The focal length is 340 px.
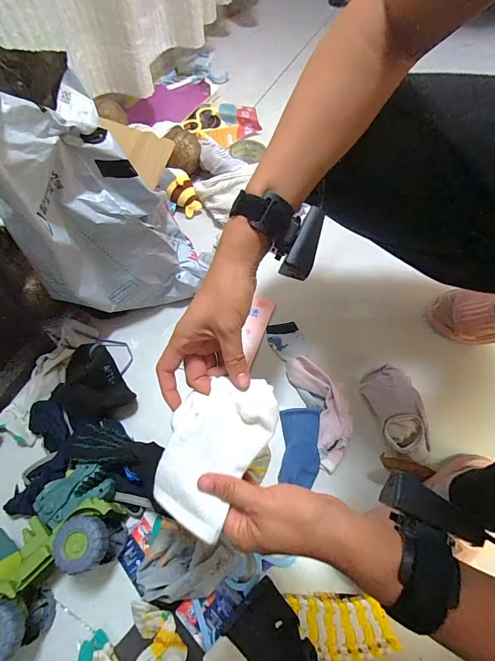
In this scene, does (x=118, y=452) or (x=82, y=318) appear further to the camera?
(x=82, y=318)

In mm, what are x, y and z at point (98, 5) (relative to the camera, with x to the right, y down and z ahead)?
(-313, -671, 698)

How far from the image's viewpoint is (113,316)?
0.61 m

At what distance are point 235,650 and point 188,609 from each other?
0.07 meters

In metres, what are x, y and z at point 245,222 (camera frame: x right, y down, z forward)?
(-0.005, -0.098, 0.317)

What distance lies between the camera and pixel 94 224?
45.3 cm

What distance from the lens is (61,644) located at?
0.40m

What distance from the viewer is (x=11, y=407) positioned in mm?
523

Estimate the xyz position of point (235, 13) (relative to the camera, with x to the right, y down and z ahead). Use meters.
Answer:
(-0.054, -1.111, 1.234)

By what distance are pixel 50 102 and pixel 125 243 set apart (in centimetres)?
23.1

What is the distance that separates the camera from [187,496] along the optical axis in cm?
29.1

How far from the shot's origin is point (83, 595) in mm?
422

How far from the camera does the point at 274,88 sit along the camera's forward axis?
0.95 metres

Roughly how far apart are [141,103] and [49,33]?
1.054 ft

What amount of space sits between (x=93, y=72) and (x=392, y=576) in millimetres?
1061

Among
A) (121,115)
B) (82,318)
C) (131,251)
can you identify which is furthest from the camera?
(121,115)

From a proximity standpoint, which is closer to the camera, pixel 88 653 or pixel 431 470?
pixel 88 653

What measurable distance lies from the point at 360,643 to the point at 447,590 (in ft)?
0.90

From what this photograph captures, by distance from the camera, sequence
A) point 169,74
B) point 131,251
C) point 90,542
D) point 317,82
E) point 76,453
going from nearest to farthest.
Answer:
point 317,82
point 90,542
point 76,453
point 131,251
point 169,74

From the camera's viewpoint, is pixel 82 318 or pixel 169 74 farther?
pixel 169 74

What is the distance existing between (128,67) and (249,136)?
1.061ft

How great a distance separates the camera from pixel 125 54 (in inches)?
30.51

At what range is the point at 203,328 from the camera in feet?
1.02
